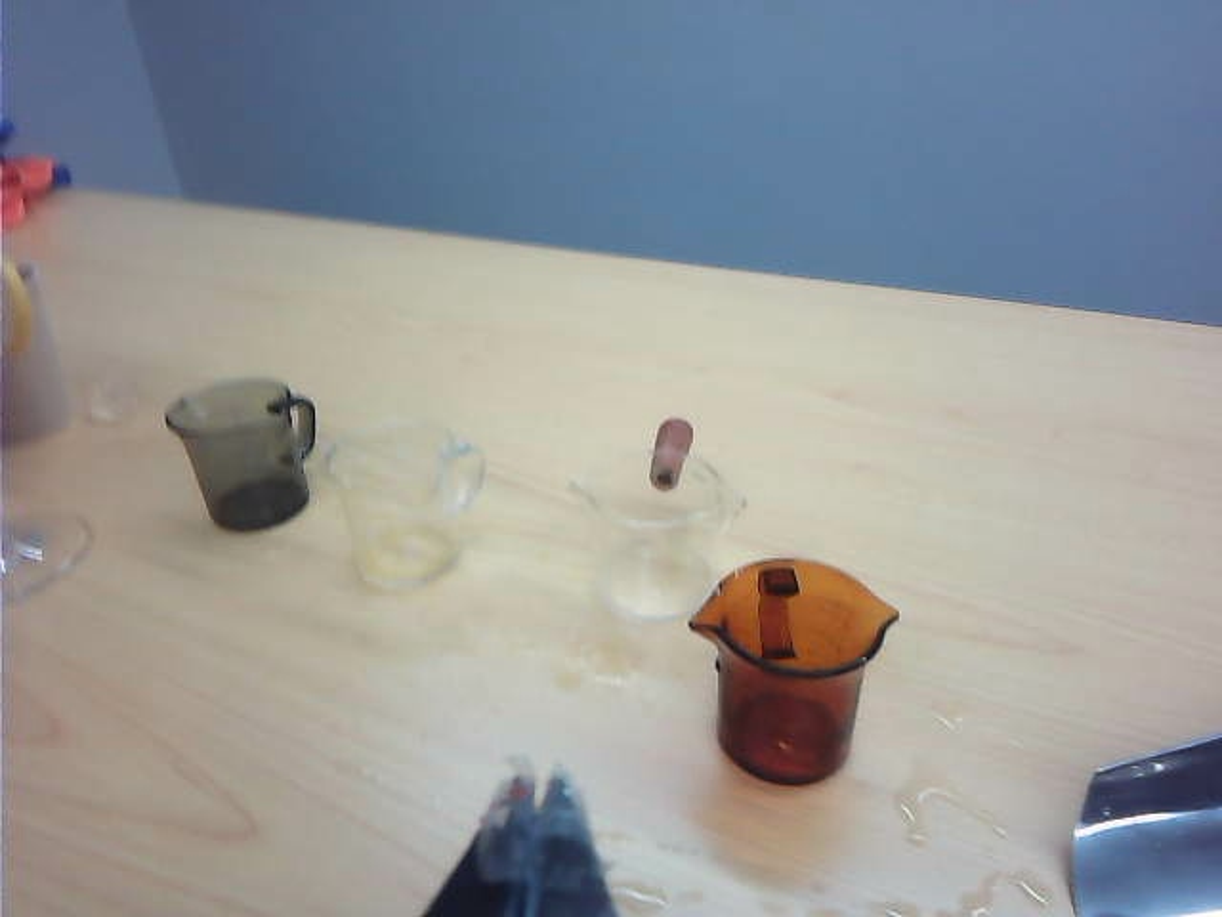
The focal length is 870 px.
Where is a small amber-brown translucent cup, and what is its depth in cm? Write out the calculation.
Position in the image: (795, 629)
Opposite edges: (741, 764), (815, 561)
Size in pixels = √((815 - 741)² + (764 - 561)²) = 216 px
Actual size ≈ 7.7 cm
Distance from the camera = focal length · actual size / size in pixels = 870 · 7.7 / 216 = 31.0 cm
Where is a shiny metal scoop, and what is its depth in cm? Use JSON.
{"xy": [1148, 835], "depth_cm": 27.3}
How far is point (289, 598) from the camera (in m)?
0.404
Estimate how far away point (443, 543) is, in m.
0.432
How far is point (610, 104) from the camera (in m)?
1.040
